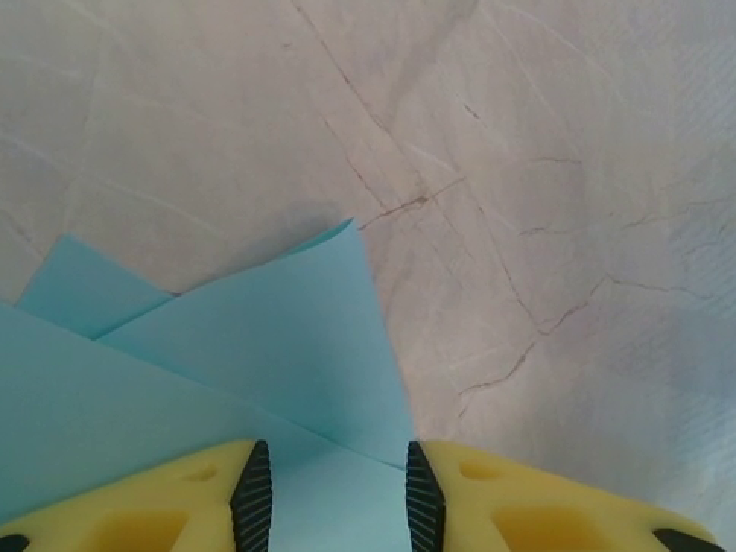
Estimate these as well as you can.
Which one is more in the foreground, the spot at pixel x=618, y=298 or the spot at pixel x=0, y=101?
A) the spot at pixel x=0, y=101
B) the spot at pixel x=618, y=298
A) the spot at pixel x=0, y=101
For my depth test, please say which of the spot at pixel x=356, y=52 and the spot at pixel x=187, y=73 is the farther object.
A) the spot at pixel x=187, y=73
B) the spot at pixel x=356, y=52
B) the spot at pixel x=356, y=52
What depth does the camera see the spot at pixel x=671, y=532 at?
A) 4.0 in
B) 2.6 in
B) 2.6 in
